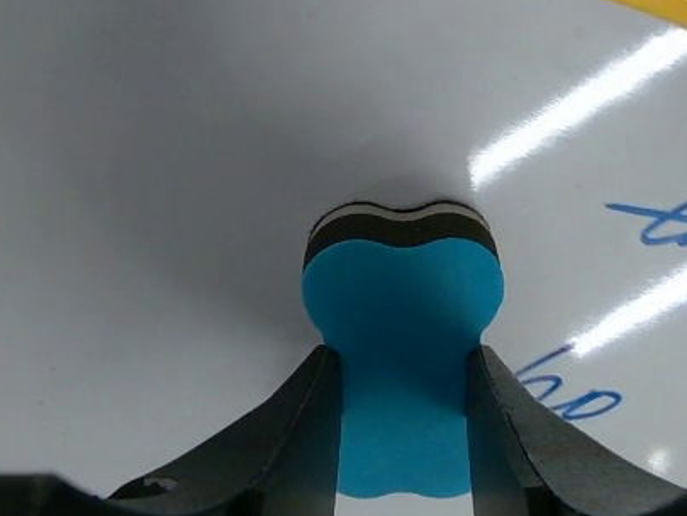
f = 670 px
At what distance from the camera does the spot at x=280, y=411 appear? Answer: 10.2 cm.
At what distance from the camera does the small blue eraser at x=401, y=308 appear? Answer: 13.3 cm.
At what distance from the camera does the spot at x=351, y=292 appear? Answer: 13.3 cm.
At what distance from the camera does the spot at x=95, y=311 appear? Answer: 15.5 cm.
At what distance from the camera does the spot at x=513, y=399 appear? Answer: 10.4 cm.
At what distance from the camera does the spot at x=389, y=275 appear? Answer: 13.0 cm.
